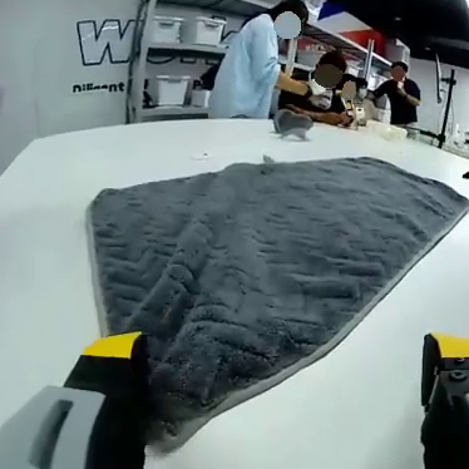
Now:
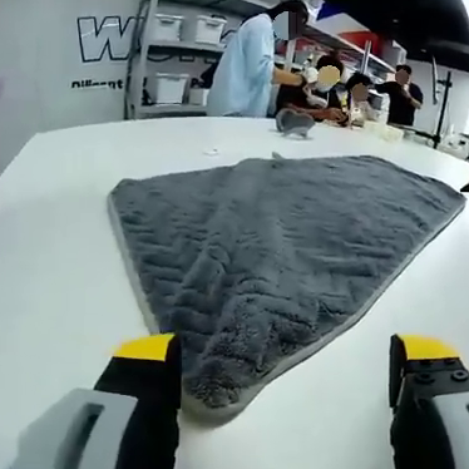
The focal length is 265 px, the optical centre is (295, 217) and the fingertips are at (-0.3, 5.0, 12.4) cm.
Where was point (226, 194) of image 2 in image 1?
[204, 205]
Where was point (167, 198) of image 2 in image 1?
[144, 209]
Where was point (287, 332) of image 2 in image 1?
[240, 365]
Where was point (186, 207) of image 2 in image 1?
[161, 219]
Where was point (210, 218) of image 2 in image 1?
[182, 231]
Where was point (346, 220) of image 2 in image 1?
[332, 231]
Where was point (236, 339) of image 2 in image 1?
[177, 372]
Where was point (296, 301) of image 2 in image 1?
[255, 329]
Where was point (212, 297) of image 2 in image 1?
[167, 321]
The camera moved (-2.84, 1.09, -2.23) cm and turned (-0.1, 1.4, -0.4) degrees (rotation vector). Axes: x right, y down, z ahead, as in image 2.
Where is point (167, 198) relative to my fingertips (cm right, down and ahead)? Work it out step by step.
In image 1: (144, 209)
Lens distortion: too large to triangulate
Depth by eye ≈ 27.8 cm
Right of the camera ≈ -14.6 cm
Down from the camera ≈ -2.1 cm
Offset = (right, down, depth) − fingertips = (-14.6, -2.1, 27.8) − (-0.3, 5.0, 12.4) = (-14.3, -7.1, 15.4) cm
Would the fingertips close on that exact spot? no
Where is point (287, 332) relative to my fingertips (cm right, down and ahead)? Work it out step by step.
In image 1: (240, 365)
Lens distortion: too large to triangulate
Depth by eye ≈ 14.2 cm
Right of the camera ≈ -0.4 cm
Down from the camera ≈ 6.7 cm
Offset = (right, down, depth) − fingertips = (-0.4, 6.7, 14.2) − (-0.3, 5.0, 12.4) = (-0.1, 1.7, 1.8) cm
Would the fingertips close on that exact spot? no
